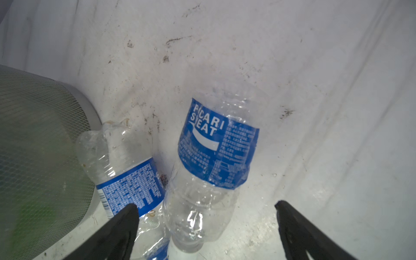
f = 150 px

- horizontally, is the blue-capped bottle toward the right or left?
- left
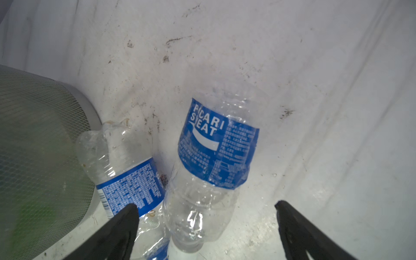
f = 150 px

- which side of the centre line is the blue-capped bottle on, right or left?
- left
